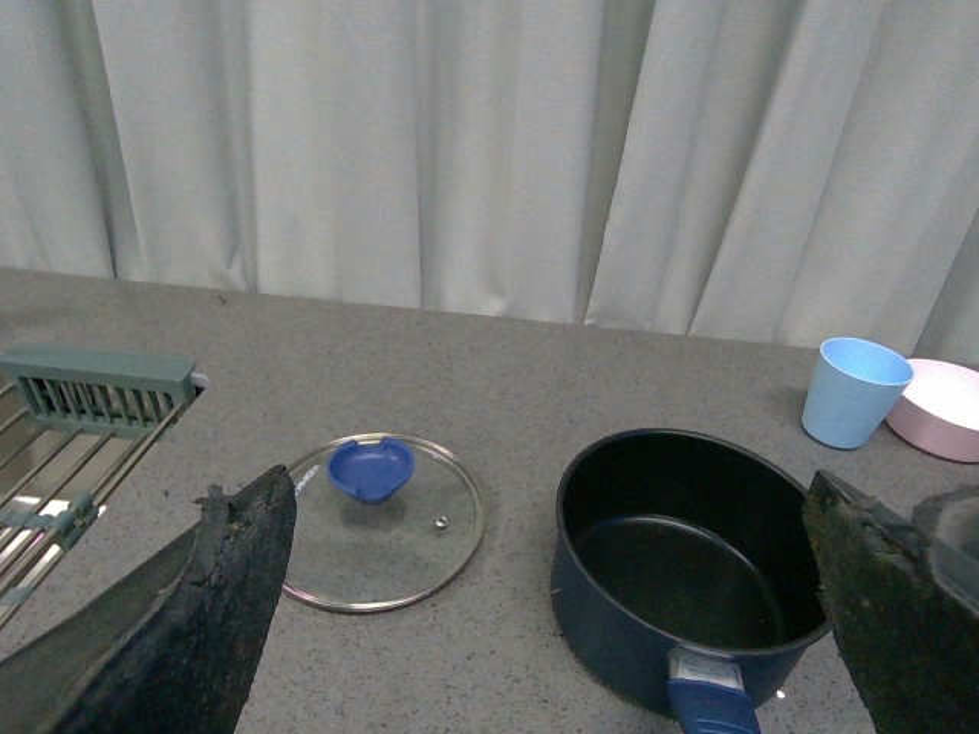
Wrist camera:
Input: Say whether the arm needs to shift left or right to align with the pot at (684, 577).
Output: The answer is right.
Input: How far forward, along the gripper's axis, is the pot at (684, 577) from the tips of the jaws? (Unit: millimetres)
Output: Approximately 218 mm.
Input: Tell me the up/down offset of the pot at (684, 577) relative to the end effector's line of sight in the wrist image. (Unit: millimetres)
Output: Jog 266 mm down.
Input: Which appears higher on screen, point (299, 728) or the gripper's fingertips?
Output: In the photo, the gripper's fingertips appear higher than point (299, 728).
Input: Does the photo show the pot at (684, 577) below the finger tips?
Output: Yes.
